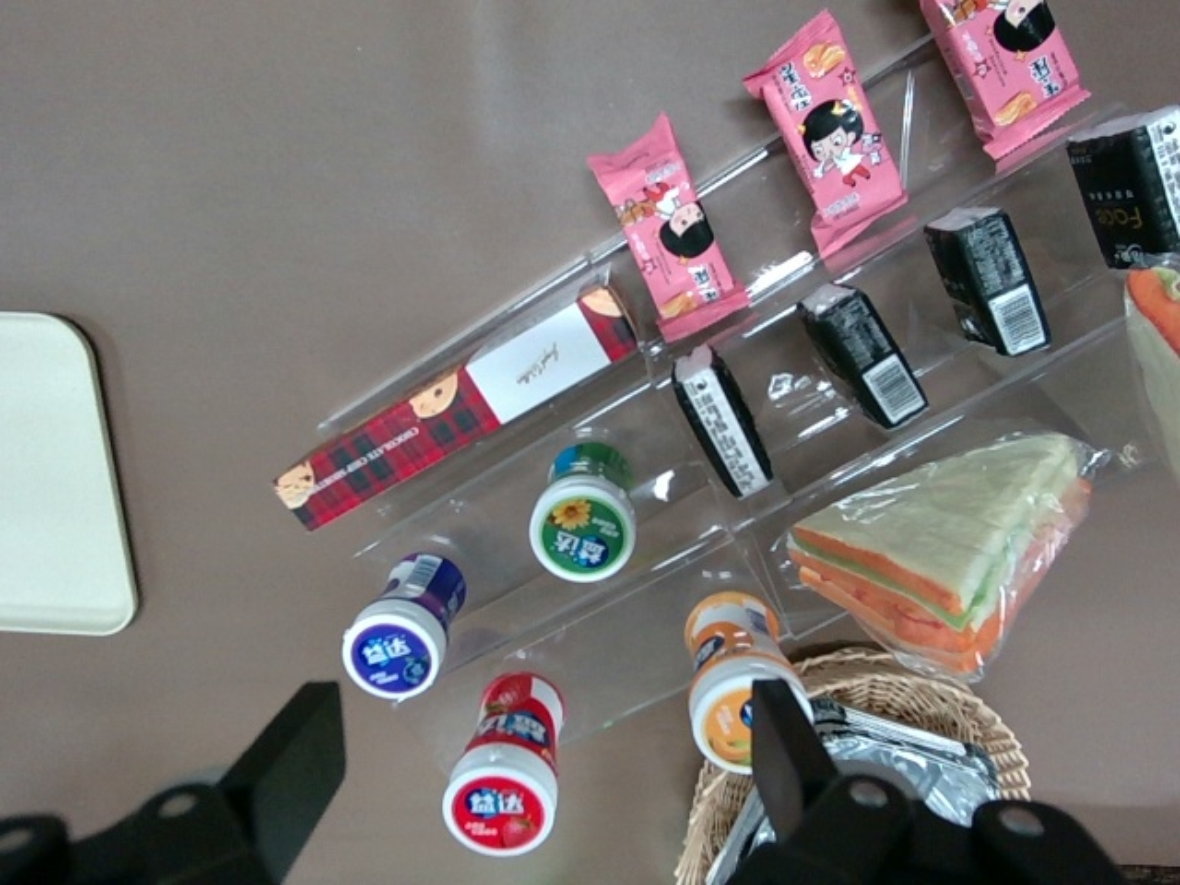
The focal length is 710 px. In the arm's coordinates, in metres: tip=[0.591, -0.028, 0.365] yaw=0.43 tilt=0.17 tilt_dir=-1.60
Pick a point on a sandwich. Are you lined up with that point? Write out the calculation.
Sandwich: at (932, 554)
Where the gripper would land: (619, 399)
Offset right in the picture ≈ 0.136 m
Offset up in the picture ≈ -0.033 m
Picture right, in the arm's axes = (cos(yaw), sin(yaw)) = (cos(0.43), sin(0.43)) = (0.909, 0.417)
Picture up, in the arm's axes = (-sin(yaw), cos(yaw)) = (-0.417, 0.909)
Move = offset right × picture right + offset up × picture up = 0.136 × (0.909, 0.417) + (-0.033) × (-0.417, 0.909) = (0.137, 0.027) m
Goal = tip + move = (0.591, -0.028) + (0.137, 0.027) = (0.728, -0.001) m
Length of the move = √(0.137² + 0.027²) = 0.140 m
Lined up (within 0.02 m)? 0.140 ≥ 0.02, so no
